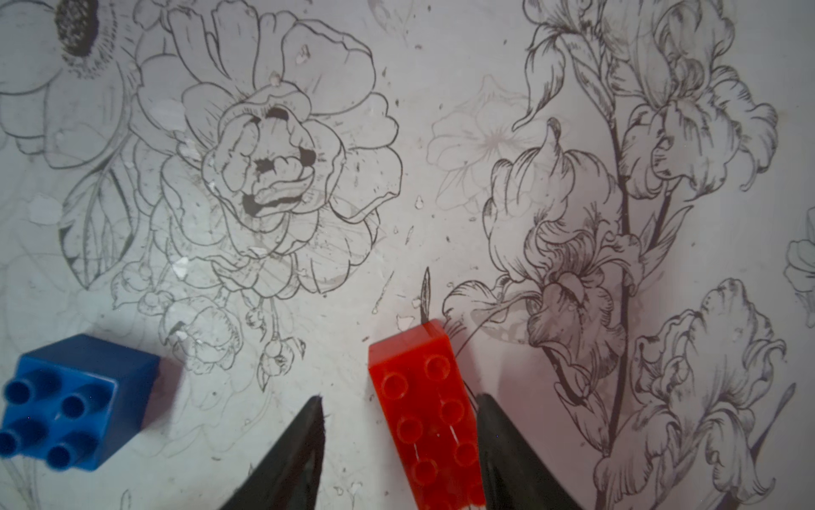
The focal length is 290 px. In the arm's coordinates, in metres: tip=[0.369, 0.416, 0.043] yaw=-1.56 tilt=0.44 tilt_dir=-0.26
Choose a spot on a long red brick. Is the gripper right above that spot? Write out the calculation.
Long red brick: pixel (424, 410)
Where the gripper would land: (400, 399)
Offset right in the image ≈ 0.009 m
Offset up in the image ≈ -0.005 m
Image right, in the arm's axes = (cos(yaw), sin(yaw)) = (cos(-1.56), sin(-1.56)) = (0.011, -1.000)
Image up, in the arm's axes = (-sin(yaw), cos(yaw)) = (1.000, 0.011)
Move = offset right · image right + offset up · image up = 0.009 · (0.011, -1.000) + (-0.005) · (1.000, 0.011) = (-0.005, -0.009) m
Goal = tip + move = (0.369, 0.416) + (-0.005, -0.009) = (0.364, 0.407) m
Distance to move = √((-0.005)² + (-0.009)²) = 0.010 m
Lined up (within 0.02 m)? 0.010 < 0.02, so yes
